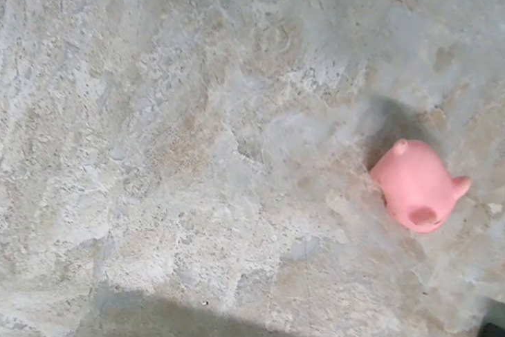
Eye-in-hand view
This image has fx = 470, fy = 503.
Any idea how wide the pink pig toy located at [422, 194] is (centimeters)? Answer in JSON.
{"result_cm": 4.1}
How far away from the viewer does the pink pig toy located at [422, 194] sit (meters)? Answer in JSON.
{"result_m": 0.220}
